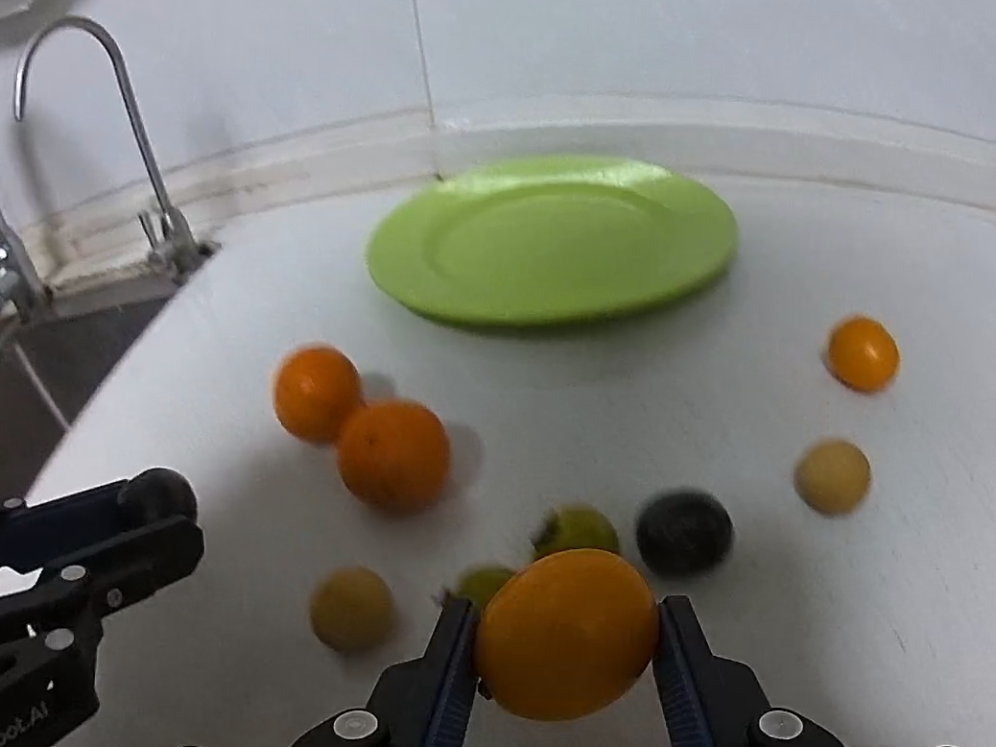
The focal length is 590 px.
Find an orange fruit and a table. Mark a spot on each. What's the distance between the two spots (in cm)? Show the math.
Orange fruit: at (565, 635), depth: about 10.2 cm
Table: at (988, 562), depth: about 17.8 cm
Gap across the image: about 15.8 cm
Depth gap = 17.8 - 10.2 = 7.6 cm
Total distance = sqrt(gap across the image^2 + depth gap^2) = sqrt(15.8^2 + 7.6^2) = 17.5 cm
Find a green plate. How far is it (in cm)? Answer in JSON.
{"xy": [404, 254], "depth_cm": 32.5}
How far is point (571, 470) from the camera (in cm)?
22.2
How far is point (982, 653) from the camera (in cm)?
15.5
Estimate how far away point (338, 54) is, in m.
0.372
